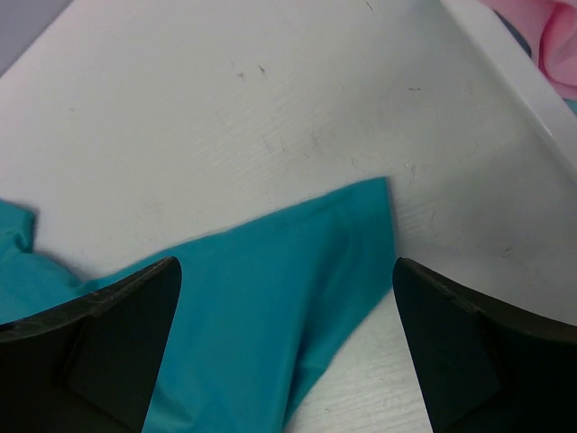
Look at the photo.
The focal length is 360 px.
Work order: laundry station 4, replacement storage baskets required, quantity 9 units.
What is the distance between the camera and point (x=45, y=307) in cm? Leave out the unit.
33.3
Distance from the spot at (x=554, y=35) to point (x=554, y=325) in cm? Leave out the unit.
10.0
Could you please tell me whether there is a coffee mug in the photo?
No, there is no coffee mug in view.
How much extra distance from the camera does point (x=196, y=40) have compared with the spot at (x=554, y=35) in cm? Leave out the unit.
14.9
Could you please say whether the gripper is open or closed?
The gripper is open, with a gap between its two fingers.
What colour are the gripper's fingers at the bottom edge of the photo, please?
Black or very dark
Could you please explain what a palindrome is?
A palindrome is a word or phrase that reads the same forwards and backwards, such as "level".
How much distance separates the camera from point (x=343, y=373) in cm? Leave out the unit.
22.0
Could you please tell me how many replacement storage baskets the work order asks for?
9 units
